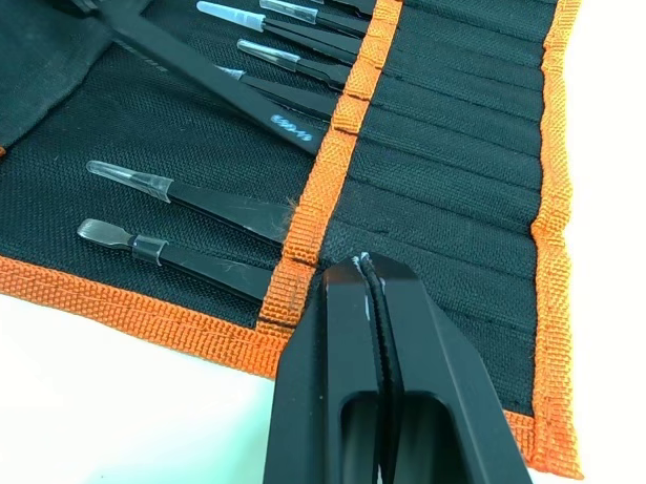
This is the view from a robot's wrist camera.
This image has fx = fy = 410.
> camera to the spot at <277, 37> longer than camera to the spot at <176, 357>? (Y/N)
Y.
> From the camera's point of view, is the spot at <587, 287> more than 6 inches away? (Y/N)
N.
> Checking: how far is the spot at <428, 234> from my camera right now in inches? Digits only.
4.4
